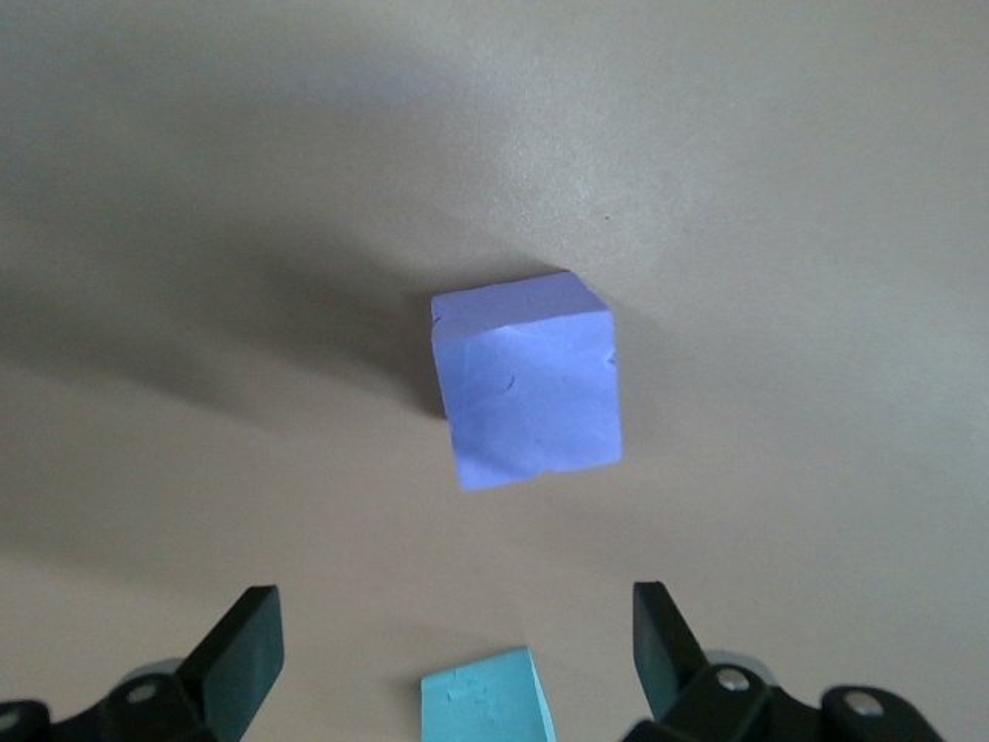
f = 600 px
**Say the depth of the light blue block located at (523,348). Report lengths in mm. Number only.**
201

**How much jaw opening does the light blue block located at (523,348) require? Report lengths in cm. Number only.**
6.0

